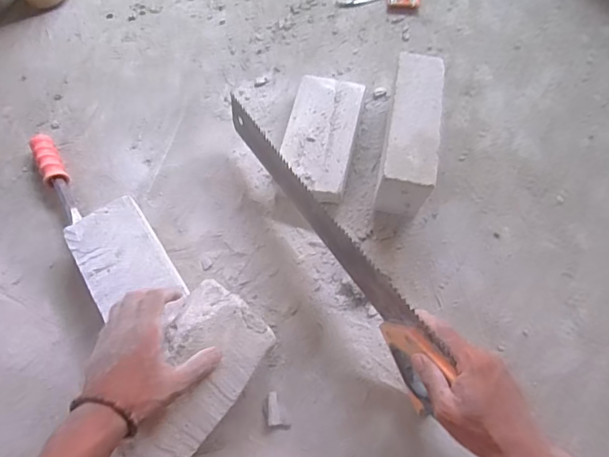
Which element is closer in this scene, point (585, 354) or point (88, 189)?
point (585, 354)

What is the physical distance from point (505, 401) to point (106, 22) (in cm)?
88.0

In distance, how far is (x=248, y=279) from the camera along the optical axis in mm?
618

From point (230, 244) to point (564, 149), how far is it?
0.504 meters

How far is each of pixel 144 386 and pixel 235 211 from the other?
31.1cm

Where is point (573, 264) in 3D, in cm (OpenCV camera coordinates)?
(35.0, 4.7, 59.4)

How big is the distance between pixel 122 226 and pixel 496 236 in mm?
505

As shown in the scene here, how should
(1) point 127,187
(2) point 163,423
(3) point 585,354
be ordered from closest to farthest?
1. (2) point 163,423
2. (3) point 585,354
3. (1) point 127,187

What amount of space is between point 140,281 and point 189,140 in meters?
0.248

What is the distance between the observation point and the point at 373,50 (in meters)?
0.771

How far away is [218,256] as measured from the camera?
63.4 centimetres

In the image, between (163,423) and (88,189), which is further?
(88,189)

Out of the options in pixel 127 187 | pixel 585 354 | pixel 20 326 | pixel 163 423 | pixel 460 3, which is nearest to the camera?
pixel 163 423

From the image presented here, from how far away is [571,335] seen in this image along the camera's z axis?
1.839 feet

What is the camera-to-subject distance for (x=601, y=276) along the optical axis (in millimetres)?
583

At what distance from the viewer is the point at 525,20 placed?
0.779 meters

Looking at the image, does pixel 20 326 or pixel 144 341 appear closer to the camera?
pixel 144 341

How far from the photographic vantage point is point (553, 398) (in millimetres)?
538

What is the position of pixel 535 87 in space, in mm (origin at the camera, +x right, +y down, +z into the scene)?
(363, -222, 717)

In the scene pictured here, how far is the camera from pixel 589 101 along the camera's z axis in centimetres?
70.1

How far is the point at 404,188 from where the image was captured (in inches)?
22.45

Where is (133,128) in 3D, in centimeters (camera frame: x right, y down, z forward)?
(-27.4, -16.0, 73.0)

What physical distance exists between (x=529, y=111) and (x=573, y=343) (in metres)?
0.347
